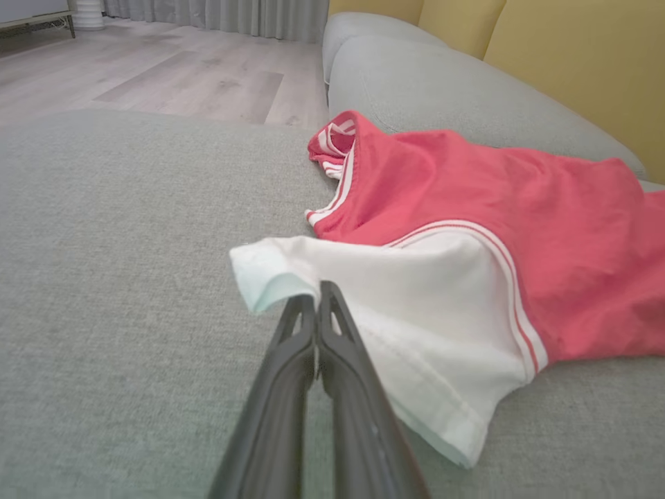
Q1. Could you estimate how far pixel (219, 25) is from the camera? Measure in cm. Digits only.
A1. 323.2

Q2. Camera distance of pixel (124, 260)? Measure in cm. Digits only.
A2. 18.1

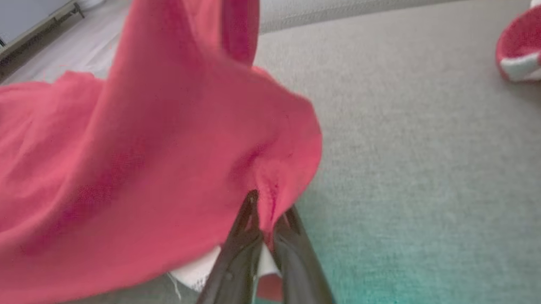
Q3. Could you estimate how far pixel (467, 278) is from the camera? Measure in cm. Digits only.
A3. 9.5

Q4. Camera distance of pixel (88, 55)? Measure in cm. Digits only.
A4. 167.0

